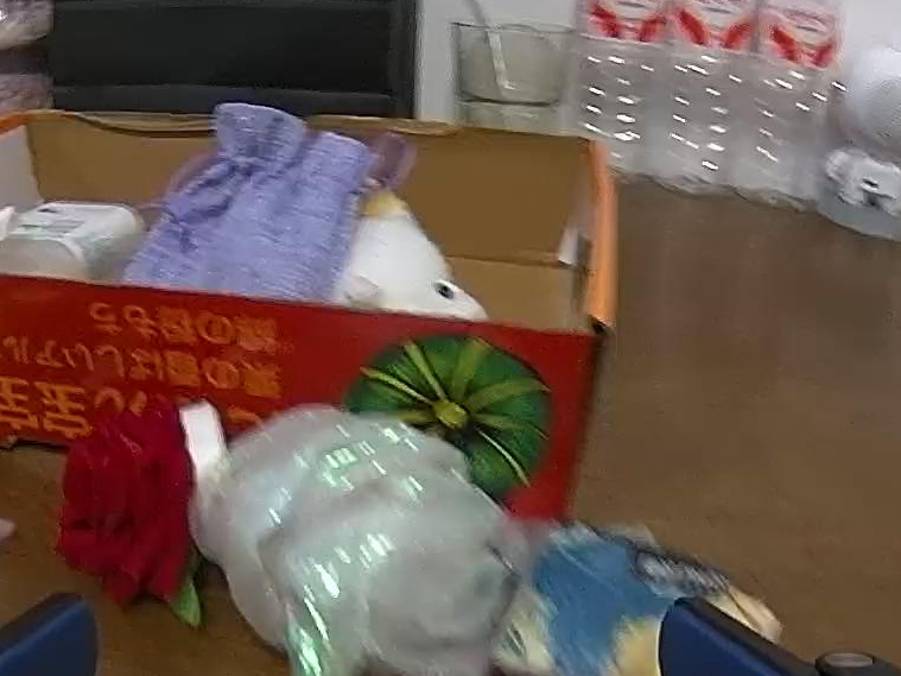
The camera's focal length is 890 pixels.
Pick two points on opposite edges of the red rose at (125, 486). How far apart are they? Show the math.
True span ≈ 5.3 cm
Endpoints: (125, 411), (125, 602)
Span in the image = 602 − 411 = 191 px
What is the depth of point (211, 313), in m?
0.245
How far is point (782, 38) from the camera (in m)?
0.525
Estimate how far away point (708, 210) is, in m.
0.565
